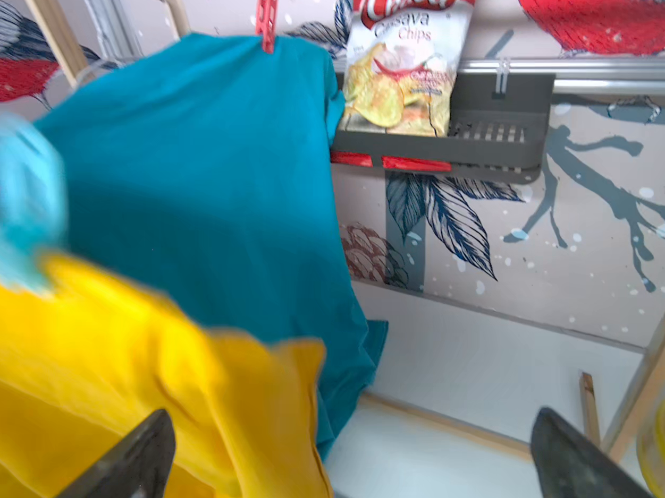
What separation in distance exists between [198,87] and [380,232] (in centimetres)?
50.0

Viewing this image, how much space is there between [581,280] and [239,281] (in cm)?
57.4

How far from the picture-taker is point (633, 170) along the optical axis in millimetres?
491

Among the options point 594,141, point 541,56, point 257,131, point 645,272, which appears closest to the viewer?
point 257,131

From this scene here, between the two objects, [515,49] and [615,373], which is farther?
[615,373]

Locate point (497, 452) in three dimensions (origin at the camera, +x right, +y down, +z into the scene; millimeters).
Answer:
(228, 260, 501)

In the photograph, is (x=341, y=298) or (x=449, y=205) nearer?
(x=341, y=298)

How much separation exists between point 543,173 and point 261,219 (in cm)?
44.6

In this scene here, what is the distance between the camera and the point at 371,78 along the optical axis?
0.45m

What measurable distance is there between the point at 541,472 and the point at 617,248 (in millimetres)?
628

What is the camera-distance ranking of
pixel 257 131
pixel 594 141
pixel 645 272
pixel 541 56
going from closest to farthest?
1. pixel 257 131
2. pixel 541 56
3. pixel 594 141
4. pixel 645 272

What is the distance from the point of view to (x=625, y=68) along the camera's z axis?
1.277 ft

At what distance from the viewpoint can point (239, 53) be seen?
1.163ft

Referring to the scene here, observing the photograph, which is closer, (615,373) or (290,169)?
(290,169)

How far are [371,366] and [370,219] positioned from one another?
0.945 feet

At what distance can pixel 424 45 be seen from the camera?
422mm

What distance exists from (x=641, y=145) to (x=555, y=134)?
0.357 ft

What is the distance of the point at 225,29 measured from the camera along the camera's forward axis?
0.65m

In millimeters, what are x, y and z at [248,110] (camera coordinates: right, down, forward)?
(-90, -140, 381)

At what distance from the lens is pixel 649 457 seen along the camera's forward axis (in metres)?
0.45

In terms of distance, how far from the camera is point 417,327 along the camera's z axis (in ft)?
2.23

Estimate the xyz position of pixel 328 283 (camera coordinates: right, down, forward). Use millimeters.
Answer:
(-4, 50, 574)

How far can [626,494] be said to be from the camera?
0.06 meters
